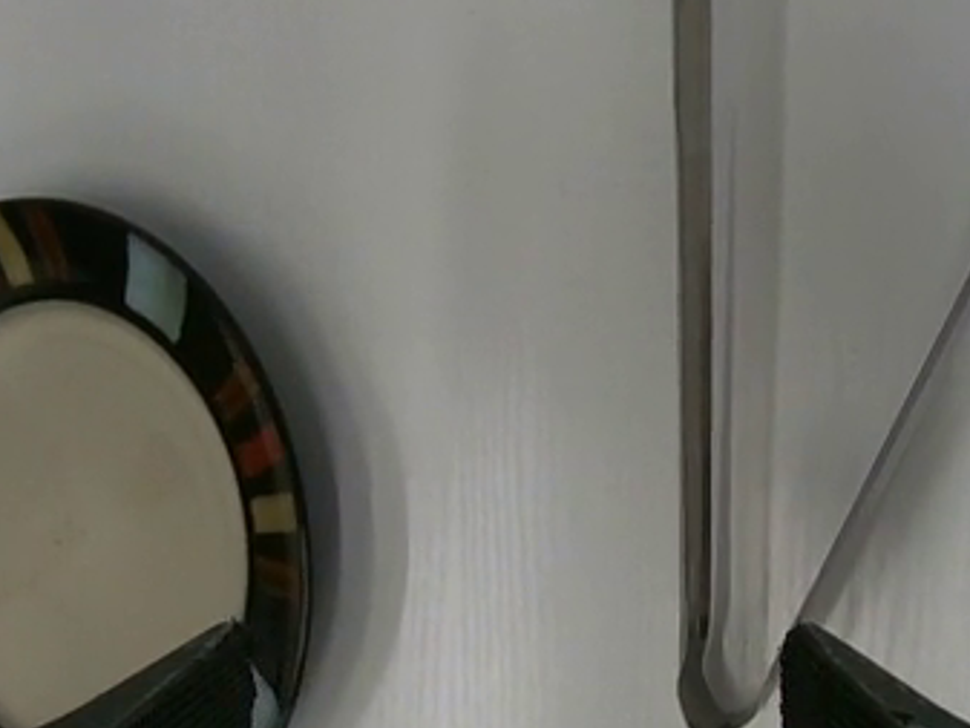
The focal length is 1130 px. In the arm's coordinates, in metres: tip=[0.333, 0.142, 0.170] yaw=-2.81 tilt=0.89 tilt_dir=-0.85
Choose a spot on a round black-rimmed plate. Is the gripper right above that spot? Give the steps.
Round black-rimmed plate: at (41, 306)
Spot straight below the gripper: (778, 529)
Offset right in the picture ≈ -0.244 m
Offset up in the picture ≈ 0.064 m
Picture right, in the arm's axes = (cos(yaw), sin(yaw)) = (cos(-2.81), sin(-2.81)) = (-0.946, -0.326)
Picture up, in the arm's axes = (-sin(yaw), cos(yaw)) = (0.326, -0.946)
Move = offset right × picture right + offset up × picture up = -0.244 × (-0.946, -0.326) + 0.064 × (0.326, -0.946) = (0.252, 0.019) m
Target = tip + move = (0.333, 0.142) + (0.252, 0.019) = (0.585, 0.161) m
Distance to move = √(0.252² + 0.019²) = 0.253 m
Lined up (within 0.02 m)? 0.253 ≥ 0.02, so no
